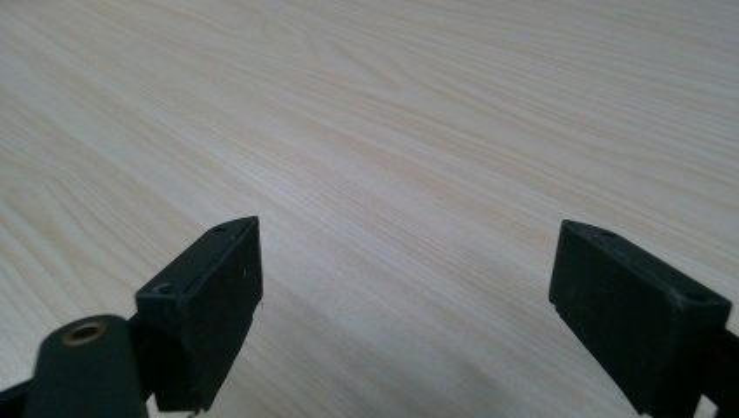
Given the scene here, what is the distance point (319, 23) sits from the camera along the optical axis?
268mm

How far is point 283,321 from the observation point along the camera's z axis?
0.432ft

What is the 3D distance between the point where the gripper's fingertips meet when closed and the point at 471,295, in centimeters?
4.7

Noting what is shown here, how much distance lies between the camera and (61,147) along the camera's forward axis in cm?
18.2

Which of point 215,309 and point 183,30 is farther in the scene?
point 183,30

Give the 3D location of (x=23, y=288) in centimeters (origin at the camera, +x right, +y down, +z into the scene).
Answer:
(-12.5, 2.9, 13.7)

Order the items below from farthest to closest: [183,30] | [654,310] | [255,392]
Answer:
[183,30] → [255,392] → [654,310]

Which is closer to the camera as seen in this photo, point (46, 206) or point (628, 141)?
point (46, 206)

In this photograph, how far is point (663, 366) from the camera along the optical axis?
66 mm

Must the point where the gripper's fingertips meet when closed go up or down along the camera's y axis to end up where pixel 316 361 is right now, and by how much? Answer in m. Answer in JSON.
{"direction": "down", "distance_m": 0.044}

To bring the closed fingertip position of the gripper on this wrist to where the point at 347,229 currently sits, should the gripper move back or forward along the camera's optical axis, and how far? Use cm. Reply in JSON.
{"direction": "forward", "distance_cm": 4.5}

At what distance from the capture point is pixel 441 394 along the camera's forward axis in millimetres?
118

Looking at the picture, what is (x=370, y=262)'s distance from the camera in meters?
0.148

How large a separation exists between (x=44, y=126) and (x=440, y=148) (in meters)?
0.201

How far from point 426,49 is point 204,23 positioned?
15.5 cm

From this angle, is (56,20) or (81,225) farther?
(56,20)

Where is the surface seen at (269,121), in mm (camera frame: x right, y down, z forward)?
(-52, -46, 199)

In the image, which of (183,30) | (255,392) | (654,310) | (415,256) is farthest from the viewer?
(183,30)

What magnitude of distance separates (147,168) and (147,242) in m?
0.044

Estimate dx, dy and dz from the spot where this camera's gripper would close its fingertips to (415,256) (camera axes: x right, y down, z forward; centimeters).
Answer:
(1.0, 1.3, 3.7)

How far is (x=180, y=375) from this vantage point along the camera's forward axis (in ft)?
0.211

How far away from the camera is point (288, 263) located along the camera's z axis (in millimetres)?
146

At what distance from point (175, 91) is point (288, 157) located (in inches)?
3.43

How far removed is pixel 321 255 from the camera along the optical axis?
149 millimetres

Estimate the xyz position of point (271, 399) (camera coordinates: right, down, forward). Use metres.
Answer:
(-0.030, 0.059, 0.116)

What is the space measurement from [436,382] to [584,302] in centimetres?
5.6

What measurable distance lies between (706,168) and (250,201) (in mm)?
222
